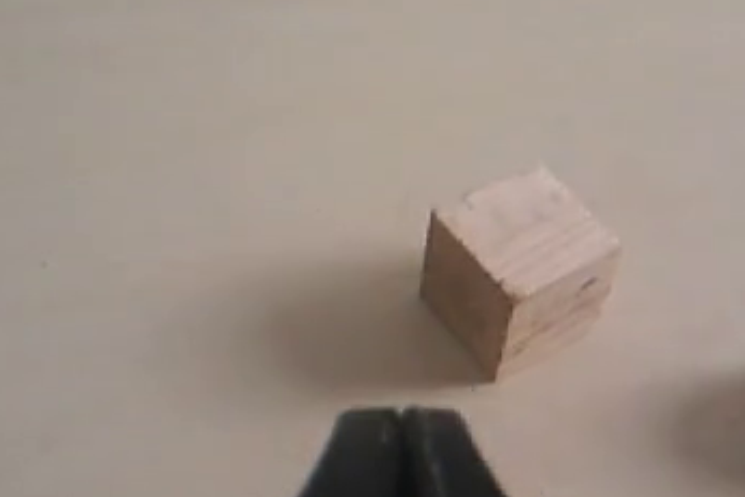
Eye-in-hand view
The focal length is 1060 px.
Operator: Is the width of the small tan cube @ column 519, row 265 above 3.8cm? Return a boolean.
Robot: True
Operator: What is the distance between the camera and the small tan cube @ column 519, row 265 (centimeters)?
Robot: 35.9cm
